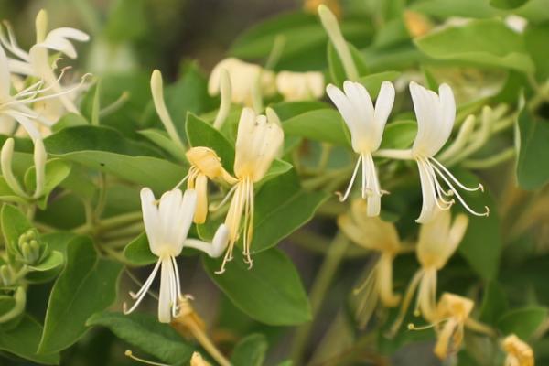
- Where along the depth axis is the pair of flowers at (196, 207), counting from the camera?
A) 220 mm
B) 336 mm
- B) 336 mm
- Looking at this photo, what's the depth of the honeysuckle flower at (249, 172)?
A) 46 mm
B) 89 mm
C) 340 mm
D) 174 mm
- C) 340 mm
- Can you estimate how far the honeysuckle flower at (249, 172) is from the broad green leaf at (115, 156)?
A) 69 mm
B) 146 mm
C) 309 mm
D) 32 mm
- D) 32 mm
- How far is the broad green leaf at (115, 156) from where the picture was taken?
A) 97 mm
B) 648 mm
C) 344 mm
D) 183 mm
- C) 344 mm
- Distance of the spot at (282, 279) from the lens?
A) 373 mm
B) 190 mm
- A) 373 mm
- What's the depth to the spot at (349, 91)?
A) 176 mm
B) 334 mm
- B) 334 mm
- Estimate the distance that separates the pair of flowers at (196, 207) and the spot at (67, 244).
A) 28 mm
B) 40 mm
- B) 40 mm
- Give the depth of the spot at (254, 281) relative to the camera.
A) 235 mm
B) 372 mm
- B) 372 mm
